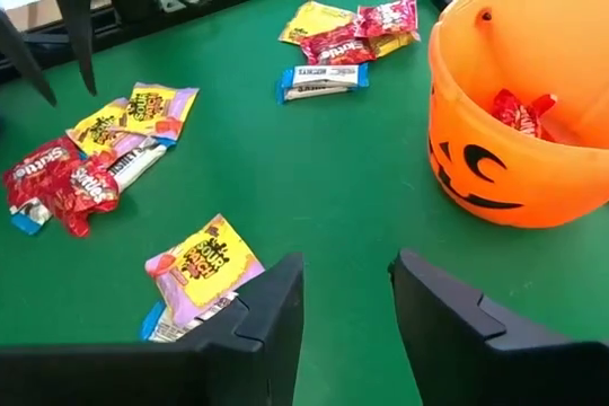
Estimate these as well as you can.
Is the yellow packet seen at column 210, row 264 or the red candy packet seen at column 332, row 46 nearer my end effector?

The yellow packet.

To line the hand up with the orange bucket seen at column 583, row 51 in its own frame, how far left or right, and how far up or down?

20.7 cm right and 6.8 cm up.

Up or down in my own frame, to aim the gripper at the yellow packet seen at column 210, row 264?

Down.

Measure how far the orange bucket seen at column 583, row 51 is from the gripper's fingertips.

About 31.5 cm.

